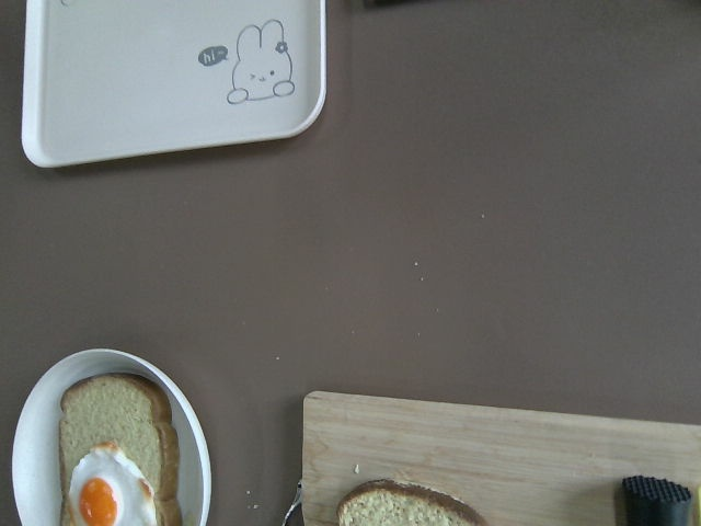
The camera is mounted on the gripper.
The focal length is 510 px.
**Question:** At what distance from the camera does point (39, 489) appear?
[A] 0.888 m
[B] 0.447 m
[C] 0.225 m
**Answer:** B

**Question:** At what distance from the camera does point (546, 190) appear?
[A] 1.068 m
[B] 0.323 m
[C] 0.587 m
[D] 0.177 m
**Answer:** B

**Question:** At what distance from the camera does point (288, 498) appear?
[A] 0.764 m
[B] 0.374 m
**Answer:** B

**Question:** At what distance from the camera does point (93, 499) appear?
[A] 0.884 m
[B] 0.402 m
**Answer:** B

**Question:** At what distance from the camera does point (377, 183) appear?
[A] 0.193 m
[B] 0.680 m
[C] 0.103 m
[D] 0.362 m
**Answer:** D

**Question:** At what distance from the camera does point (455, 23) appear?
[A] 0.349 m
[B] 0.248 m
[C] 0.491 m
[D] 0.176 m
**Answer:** A

